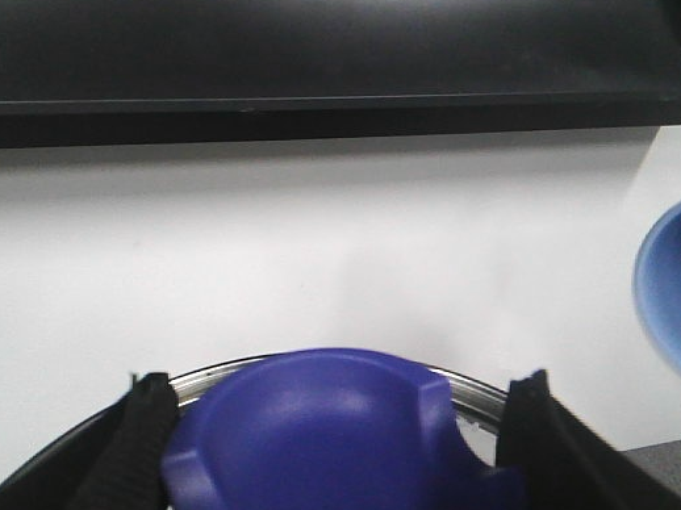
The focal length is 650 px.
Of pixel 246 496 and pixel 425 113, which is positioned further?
pixel 425 113

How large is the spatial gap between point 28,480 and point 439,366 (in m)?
0.429

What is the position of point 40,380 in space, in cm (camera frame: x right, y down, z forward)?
(-18.4, 7.7, 40.3)

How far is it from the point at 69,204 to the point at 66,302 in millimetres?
61

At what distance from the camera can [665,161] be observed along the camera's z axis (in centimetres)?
48.0

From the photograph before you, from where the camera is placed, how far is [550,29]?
0.375 m

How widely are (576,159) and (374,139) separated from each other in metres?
0.153

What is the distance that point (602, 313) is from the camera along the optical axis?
51.2cm

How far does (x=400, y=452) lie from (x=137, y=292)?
12.47 inches

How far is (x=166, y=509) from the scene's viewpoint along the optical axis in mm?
102

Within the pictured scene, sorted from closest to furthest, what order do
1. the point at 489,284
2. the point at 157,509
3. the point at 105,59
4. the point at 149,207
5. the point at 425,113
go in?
1. the point at 157,509
2. the point at 105,59
3. the point at 425,113
4. the point at 149,207
5. the point at 489,284

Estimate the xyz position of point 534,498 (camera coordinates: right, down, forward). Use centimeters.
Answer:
(2.9, 3.6, 9.8)

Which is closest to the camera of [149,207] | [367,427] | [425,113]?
[367,427]

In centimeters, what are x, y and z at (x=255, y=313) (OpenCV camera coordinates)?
(-5.6, 3.9, 43.0)

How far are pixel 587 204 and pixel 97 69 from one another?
34.3 centimetres

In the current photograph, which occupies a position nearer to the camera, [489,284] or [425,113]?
[425,113]

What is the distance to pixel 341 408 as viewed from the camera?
12.1 cm

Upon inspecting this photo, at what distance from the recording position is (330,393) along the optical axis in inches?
4.84

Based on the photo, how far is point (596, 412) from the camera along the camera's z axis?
547 millimetres

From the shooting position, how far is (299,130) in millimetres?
330

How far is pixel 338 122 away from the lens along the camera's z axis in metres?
0.332

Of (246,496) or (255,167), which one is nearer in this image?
(246,496)

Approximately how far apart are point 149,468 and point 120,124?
9.39 inches
